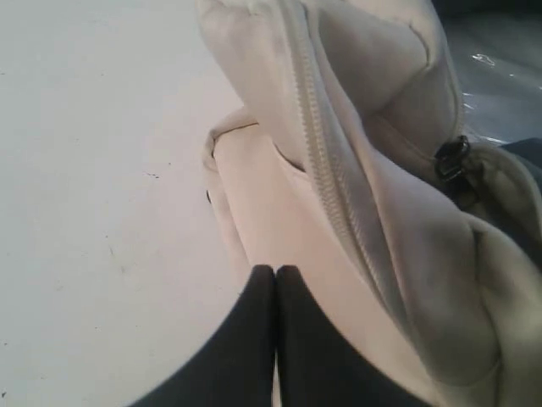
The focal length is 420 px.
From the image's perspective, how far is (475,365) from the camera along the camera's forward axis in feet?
0.45

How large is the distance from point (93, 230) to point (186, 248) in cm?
6.3

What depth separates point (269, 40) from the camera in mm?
117

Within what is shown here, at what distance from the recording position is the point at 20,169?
0.31m

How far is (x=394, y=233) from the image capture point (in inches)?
4.58

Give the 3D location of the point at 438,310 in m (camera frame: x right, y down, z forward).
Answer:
(0.051, 0.038, 0.128)

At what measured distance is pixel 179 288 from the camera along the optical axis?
0.808 ft

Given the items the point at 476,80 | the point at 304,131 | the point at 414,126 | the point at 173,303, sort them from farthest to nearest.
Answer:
the point at 476,80, the point at 173,303, the point at 414,126, the point at 304,131

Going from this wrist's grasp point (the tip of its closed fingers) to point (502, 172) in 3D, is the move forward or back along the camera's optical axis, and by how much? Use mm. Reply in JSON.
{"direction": "forward", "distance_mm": 38}

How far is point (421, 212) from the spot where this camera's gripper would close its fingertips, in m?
0.05

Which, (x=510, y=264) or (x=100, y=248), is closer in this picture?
(x=510, y=264)

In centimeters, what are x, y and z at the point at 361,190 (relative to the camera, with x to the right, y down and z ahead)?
(2.5, 0.2, 11.3)

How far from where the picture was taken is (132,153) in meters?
0.33

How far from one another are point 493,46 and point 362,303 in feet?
0.86

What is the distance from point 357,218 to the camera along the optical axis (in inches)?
4.52

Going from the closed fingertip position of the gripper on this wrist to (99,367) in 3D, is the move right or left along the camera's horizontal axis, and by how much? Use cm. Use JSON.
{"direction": "left", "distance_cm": 8.8}

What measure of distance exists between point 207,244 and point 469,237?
0.17 meters

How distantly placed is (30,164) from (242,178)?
0.16 metres

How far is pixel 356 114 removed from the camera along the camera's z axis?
0.376 feet

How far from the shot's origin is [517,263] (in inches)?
5.13

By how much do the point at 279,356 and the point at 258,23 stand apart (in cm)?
8.9

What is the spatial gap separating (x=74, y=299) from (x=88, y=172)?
108 millimetres

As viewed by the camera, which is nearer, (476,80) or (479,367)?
(479,367)

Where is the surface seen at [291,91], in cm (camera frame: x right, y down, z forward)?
(0.6, -2.5, 11.2)

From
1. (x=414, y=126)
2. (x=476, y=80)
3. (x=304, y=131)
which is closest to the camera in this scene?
(x=304, y=131)

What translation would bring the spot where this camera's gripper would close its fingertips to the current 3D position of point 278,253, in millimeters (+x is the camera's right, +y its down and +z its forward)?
(3, 10, 132)

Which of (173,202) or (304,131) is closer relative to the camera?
(304,131)
